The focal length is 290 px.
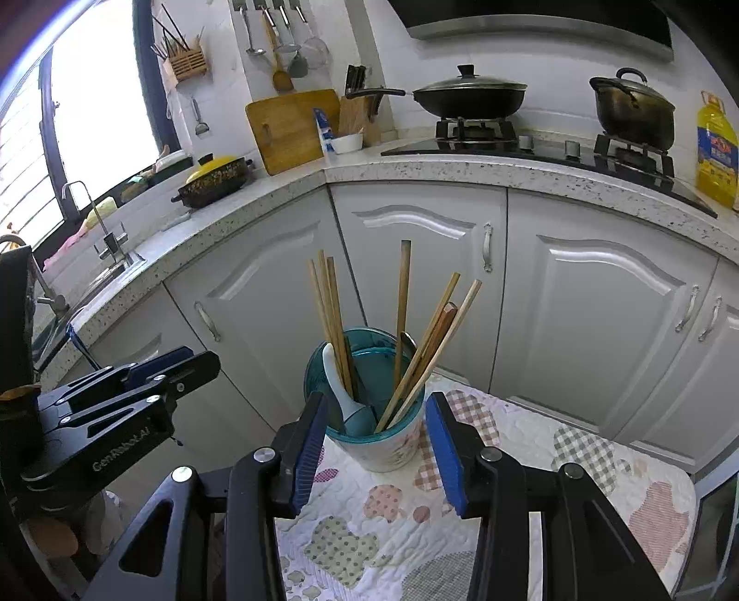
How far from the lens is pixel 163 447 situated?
0.475 meters

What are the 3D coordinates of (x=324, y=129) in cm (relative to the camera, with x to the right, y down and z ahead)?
(-16.9, -69.7, 81.0)

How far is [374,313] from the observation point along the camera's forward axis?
925 mm

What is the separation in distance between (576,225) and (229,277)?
683 mm

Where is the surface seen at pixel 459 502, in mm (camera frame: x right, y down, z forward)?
(25, 51, 69)

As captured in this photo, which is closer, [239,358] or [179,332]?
[179,332]

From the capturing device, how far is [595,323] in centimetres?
45.2

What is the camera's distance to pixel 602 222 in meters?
0.334

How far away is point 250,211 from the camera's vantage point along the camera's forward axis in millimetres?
513

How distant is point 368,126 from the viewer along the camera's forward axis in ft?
2.688

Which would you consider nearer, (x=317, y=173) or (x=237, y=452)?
(x=317, y=173)

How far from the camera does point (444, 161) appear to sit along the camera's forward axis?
17.25 inches

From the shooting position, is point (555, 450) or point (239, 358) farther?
point (239, 358)

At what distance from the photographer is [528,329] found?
0.584 m

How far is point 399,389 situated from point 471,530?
0.185m

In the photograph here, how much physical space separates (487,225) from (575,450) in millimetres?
417

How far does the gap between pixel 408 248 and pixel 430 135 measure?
3.160 ft
